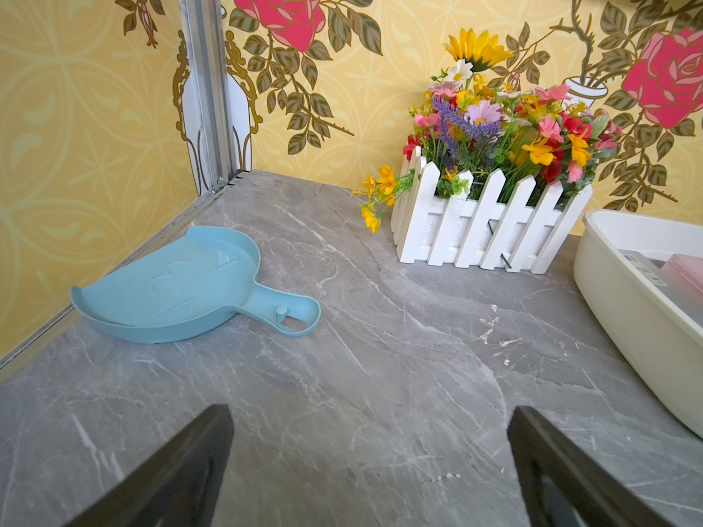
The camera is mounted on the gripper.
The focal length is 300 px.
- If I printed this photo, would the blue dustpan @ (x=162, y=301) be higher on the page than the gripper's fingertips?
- Yes.
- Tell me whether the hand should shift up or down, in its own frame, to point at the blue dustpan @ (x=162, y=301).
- For pointing at the blue dustpan @ (x=162, y=301), the required vertical shift in the tool frame is down.
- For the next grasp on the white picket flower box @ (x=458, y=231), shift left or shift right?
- Hmm, right.
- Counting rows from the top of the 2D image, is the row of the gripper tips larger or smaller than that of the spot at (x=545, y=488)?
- The row number is smaller for the gripper tips.
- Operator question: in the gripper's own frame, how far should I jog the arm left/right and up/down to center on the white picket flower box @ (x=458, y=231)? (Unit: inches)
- It's 4.3 inches to the right and 1.8 inches down.
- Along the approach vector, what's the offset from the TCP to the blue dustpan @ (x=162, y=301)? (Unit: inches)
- I'd say 6.1 inches.
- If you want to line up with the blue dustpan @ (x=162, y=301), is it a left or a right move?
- Left, as far as I can tell.
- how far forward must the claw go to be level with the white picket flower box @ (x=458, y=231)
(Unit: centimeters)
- 26.1 centimeters more.
